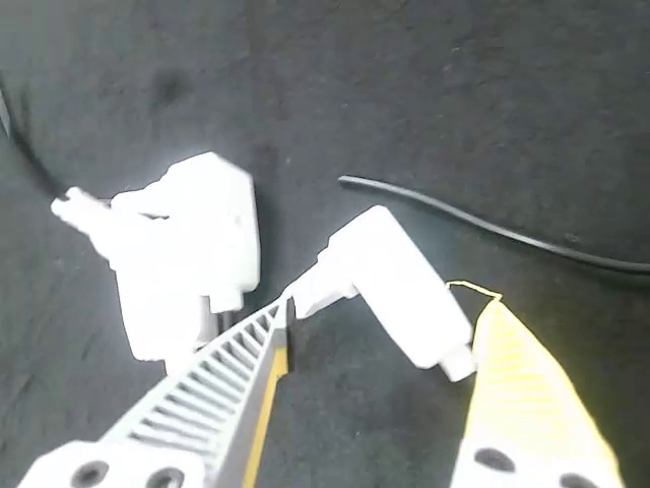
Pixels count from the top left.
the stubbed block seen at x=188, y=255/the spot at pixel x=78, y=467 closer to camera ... The spot at pixel x=78, y=467
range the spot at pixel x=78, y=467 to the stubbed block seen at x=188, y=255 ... 10.0 centimetres
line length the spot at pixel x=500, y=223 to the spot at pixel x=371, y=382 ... 7.1 centimetres
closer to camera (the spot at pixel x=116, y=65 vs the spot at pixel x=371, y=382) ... The spot at pixel x=371, y=382
